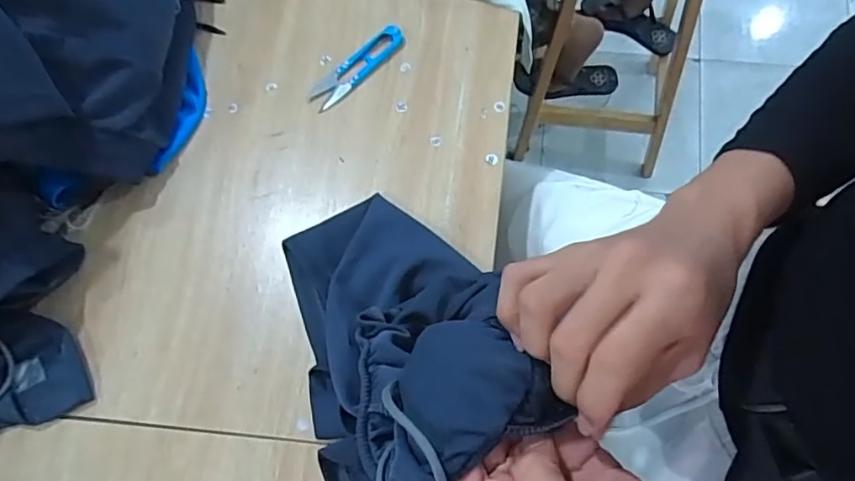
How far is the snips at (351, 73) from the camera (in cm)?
58.3
